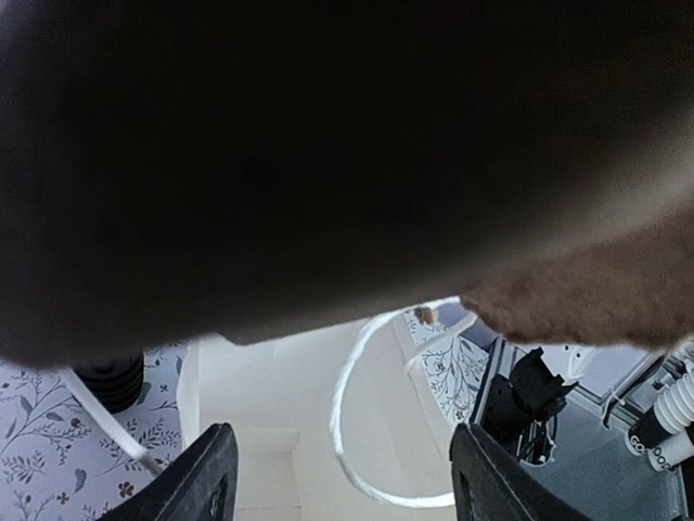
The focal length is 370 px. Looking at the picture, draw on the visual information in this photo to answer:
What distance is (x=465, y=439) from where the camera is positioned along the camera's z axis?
0.084 m

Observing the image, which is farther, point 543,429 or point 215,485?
point 543,429

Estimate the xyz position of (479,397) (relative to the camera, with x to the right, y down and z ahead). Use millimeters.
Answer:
(218, 228, 535)

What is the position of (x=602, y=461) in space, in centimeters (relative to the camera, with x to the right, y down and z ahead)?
(45.7, 36.4, 47.2)

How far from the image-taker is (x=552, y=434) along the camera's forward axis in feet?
1.623

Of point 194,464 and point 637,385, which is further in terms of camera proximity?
point 637,385

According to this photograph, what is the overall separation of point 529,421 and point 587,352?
15.0 cm

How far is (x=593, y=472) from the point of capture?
44.8cm

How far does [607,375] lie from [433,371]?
396 mm

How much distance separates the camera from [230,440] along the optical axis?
0.090m

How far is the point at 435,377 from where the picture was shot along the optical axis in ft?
1.784

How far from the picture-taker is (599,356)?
58.9cm

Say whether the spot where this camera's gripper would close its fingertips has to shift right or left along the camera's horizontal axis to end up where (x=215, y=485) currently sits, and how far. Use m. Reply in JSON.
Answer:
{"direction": "left", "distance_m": 0.032}

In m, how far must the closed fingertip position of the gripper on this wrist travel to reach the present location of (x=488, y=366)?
0.589

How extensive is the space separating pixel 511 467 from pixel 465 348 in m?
0.596

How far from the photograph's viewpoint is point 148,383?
37.4cm

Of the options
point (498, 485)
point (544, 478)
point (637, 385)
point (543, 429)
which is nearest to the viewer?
point (498, 485)

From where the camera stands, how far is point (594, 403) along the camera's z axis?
0.595m

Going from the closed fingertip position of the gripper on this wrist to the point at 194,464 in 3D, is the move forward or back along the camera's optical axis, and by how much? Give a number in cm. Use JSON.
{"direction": "back", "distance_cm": 2.6}

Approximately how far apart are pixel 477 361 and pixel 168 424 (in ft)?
1.640

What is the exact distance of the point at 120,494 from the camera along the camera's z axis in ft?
0.857

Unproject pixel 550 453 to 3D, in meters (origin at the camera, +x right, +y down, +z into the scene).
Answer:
(0.328, 0.314, 0.467)

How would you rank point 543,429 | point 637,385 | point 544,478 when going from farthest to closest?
point 637,385 → point 543,429 → point 544,478

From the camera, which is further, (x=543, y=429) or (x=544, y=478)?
(x=543, y=429)

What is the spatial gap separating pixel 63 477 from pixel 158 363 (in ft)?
0.609

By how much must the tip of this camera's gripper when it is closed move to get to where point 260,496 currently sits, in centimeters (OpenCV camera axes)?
(-8.5, 19.4, 22.3)

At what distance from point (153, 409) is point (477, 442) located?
1.273 feet
